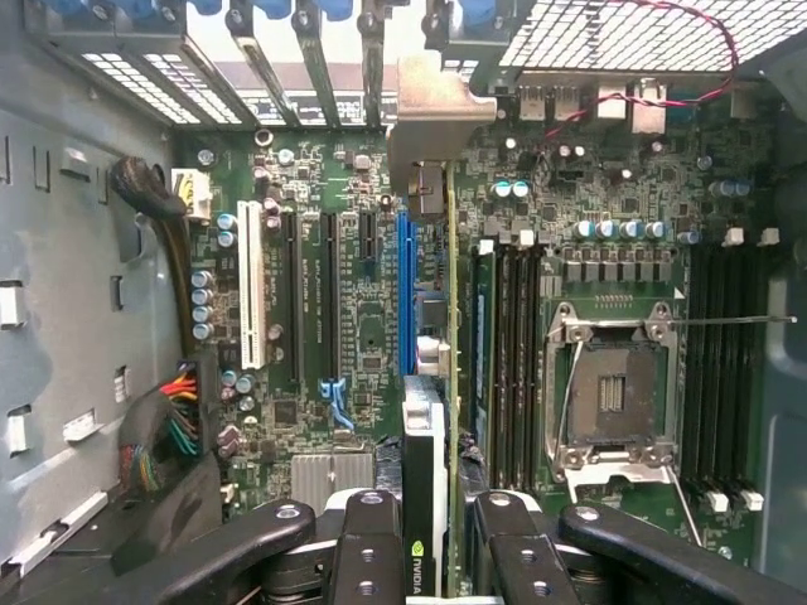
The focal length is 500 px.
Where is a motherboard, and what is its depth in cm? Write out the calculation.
Position in the image: (600, 233)
Opposite edges: (218, 353), (762, 333)
Span in pixels = √((762 - 218)² + (353 - 333)²) = 544 px
Physical span ≈ 30.5 cm
Distance = focal length × physical span / span in pixels = 500 × 30.5 / 544 = 28.0 cm
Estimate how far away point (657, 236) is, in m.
0.267
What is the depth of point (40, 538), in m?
0.155
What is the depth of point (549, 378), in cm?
27.7
